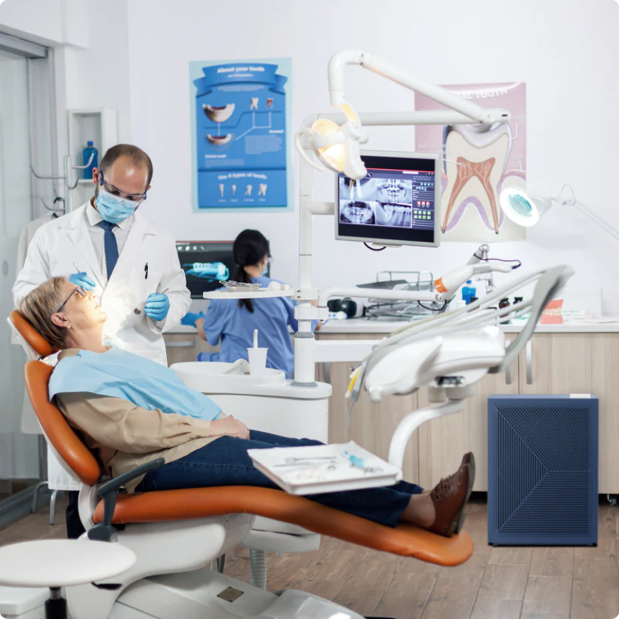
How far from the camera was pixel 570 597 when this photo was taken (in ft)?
8.58

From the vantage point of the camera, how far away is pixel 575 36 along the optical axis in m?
3.86

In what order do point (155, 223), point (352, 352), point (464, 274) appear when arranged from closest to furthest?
point (464, 274), point (352, 352), point (155, 223)

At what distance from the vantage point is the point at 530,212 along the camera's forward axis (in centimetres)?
362

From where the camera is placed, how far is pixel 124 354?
2.23 metres

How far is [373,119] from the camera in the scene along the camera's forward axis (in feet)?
8.34

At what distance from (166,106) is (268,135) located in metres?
0.56

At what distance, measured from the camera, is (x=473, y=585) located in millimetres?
2748

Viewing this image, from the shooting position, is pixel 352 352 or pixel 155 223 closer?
pixel 352 352

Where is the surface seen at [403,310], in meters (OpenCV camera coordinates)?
(0.42, 0.01, 3.76)

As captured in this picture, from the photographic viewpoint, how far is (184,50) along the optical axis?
13.9 feet

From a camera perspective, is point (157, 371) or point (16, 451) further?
point (16, 451)

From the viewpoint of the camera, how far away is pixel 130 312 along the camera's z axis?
2.86 meters

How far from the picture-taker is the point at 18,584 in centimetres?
148

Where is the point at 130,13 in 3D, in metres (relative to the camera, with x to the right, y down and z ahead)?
(-0.86, -1.43, 4.05)

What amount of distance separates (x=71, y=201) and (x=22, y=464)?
122 centimetres

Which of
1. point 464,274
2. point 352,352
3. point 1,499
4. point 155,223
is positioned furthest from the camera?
point 1,499

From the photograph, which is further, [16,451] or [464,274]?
[16,451]

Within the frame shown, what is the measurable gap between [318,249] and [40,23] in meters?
1.62

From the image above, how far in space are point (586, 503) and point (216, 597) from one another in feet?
5.49

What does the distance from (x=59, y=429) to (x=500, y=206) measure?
2545 mm

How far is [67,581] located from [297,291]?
1.23 m

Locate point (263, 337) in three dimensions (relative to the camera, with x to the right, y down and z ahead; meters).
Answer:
(-0.19, 0.11, 3.37)
